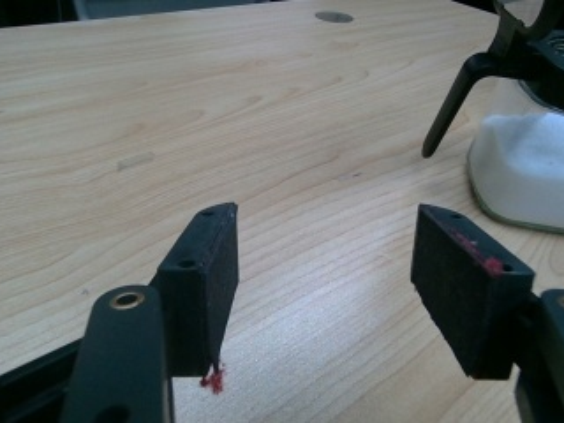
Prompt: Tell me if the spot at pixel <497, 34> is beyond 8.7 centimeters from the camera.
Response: yep

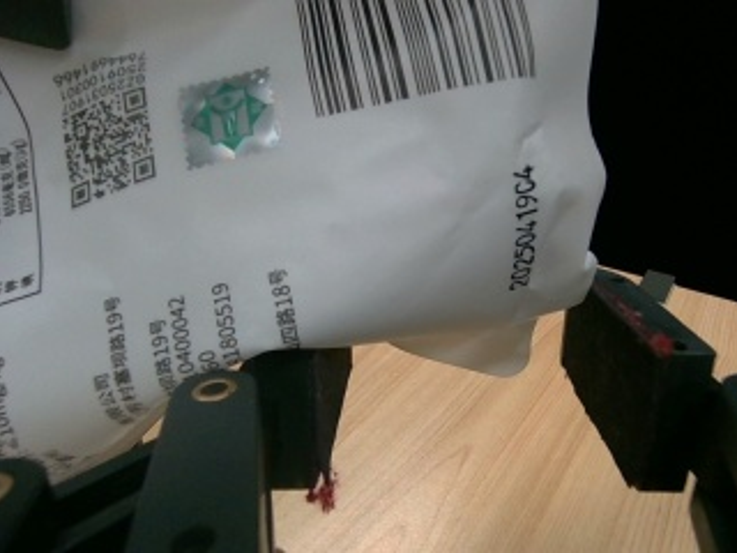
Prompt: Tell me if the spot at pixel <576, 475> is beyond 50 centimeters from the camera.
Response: nope

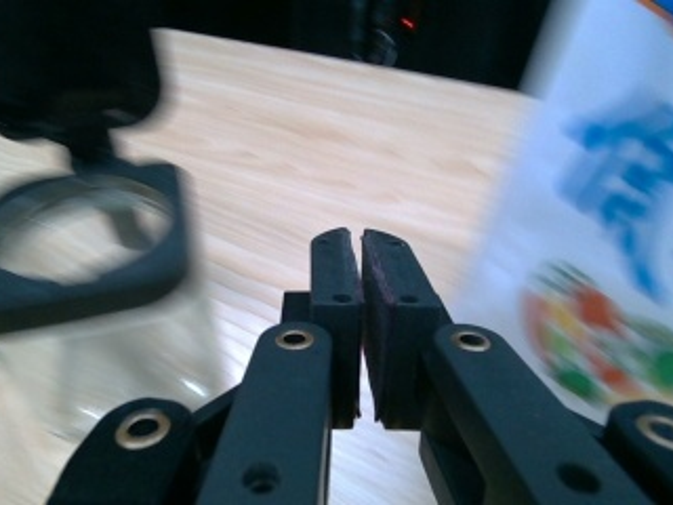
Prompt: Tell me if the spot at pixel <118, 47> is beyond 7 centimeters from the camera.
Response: yep

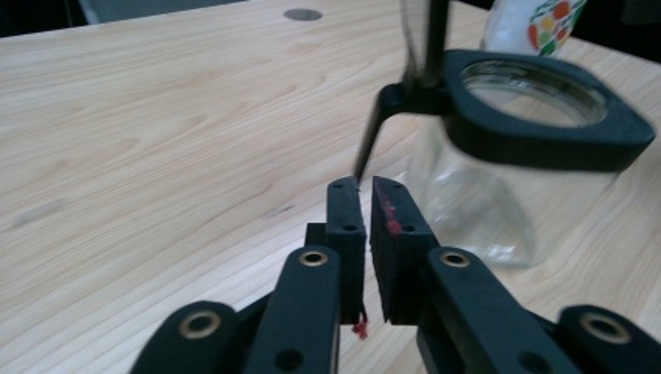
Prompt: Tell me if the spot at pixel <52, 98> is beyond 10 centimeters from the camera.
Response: yep

